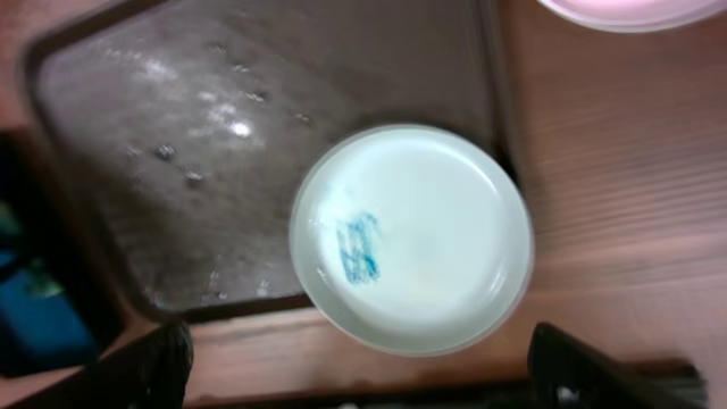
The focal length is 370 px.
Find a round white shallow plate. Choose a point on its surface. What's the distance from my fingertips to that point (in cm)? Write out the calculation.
Where the fingertips would meet: pixel (359, 338), depth ≈ 9.5 cm
Round white shallow plate: pixel (412, 231), depth ≈ 30.9 cm
Ahead = object depth − fingertip depth = 30.9 − 9.5 = 21.4 cm
Right of the fingertips ≈ 4.4 cm
Down from the fingertips ≈ -1.1 cm
Straight-line distance = √(ahead² + right² + down²) = √(21.4² + 4.4² + (-1.1)²) = 21.9 cm
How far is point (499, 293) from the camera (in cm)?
29.7
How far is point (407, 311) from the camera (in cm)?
32.7
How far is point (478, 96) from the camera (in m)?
0.270
